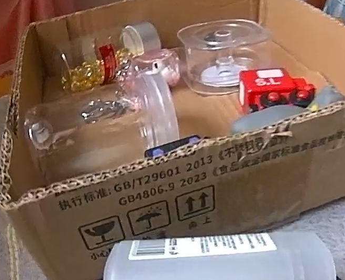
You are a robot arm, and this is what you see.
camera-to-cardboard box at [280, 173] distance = 7.7 in
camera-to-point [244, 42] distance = 12.3 in
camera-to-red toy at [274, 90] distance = 10.4 in
